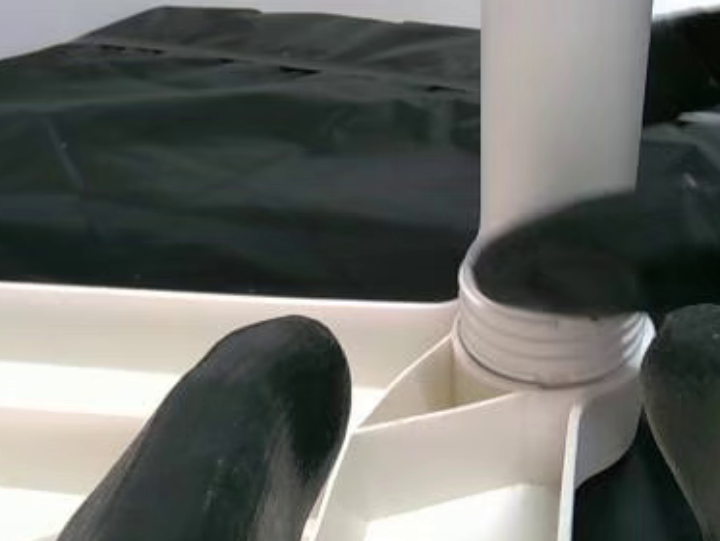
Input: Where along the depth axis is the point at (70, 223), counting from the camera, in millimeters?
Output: It's roughly 365 mm from the lens.
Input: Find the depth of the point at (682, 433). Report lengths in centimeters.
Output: I'd estimate 8.5 cm.
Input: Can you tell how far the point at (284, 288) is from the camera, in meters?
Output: Around 0.320 m.
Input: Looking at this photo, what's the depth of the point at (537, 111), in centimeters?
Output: The depth is 17.0 cm.
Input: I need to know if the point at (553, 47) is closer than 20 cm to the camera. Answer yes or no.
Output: yes
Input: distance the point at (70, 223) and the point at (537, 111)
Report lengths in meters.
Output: Looks like 0.258 m.
